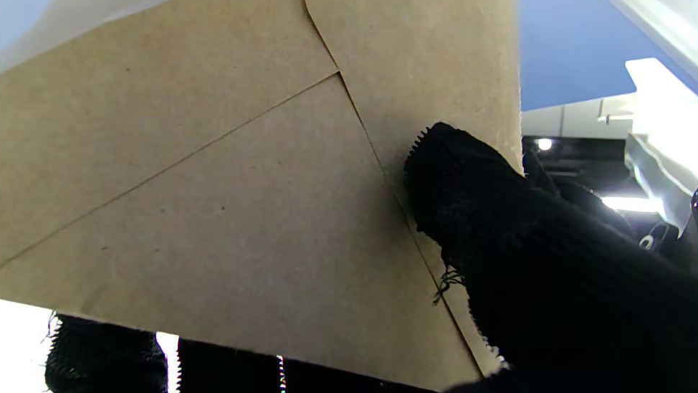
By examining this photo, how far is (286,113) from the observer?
101 millimetres

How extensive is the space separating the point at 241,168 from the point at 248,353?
0.043 metres

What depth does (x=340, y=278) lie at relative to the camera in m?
0.095

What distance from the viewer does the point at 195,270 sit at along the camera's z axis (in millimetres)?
84

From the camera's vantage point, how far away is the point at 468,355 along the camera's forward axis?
4.05 inches

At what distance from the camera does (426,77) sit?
11.7 centimetres

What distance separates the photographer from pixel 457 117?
0.118 metres

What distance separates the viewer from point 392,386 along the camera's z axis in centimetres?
9.5

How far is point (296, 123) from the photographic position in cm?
10.1

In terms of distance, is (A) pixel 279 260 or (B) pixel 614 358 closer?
(B) pixel 614 358

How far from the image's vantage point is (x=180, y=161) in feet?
0.294

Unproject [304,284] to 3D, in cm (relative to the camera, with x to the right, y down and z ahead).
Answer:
(-1.1, 2.1, 9.2)

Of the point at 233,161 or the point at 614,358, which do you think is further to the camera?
the point at 233,161

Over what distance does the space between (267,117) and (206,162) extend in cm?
2.0

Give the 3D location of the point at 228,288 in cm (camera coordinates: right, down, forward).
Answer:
(-2.7, 2.1, 8.6)

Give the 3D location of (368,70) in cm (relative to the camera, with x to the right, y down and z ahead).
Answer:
(0.5, -3.5, 11.1)

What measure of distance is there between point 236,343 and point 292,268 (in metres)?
0.020

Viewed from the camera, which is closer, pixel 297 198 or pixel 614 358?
pixel 614 358

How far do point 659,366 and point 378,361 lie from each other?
58mm
